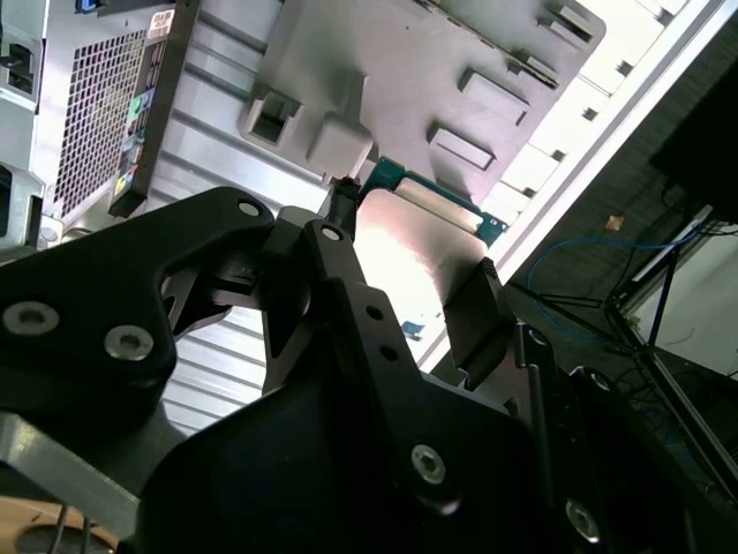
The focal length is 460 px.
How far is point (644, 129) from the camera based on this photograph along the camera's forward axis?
1184 mm

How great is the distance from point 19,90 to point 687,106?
4.593 ft

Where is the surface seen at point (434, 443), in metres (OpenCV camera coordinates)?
(0.010, 0.027, 0.071)

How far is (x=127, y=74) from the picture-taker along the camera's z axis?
28.5 centimetres

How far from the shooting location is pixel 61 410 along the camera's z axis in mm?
64

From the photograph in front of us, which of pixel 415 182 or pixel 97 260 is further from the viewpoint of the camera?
pixel 415 182

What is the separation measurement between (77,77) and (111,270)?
8.27 inches

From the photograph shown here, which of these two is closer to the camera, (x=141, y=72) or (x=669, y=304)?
(x=141, y=72)

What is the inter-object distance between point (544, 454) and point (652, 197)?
4.767 feet

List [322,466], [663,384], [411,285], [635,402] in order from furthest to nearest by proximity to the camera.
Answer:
[635,402]
[663,384]
[411,285]
[322,466]

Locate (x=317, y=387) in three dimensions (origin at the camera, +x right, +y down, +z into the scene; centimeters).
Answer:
(-0.9, 2.0, 8.0)

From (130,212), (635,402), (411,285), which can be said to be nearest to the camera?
(411,285)

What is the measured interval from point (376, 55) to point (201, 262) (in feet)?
0.971

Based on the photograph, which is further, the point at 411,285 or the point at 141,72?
the point at 141,72

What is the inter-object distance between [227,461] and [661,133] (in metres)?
1.432

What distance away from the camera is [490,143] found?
1.236 feet

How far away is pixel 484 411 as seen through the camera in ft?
0.297

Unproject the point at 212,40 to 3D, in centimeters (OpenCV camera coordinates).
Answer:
(-11.4, -17.1, 33.4)

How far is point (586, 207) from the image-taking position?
1.312 metres

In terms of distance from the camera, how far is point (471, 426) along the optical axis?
0.085 metres

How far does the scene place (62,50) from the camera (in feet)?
0.678

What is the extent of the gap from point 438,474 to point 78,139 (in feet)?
0.919

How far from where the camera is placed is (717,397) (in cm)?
164.8
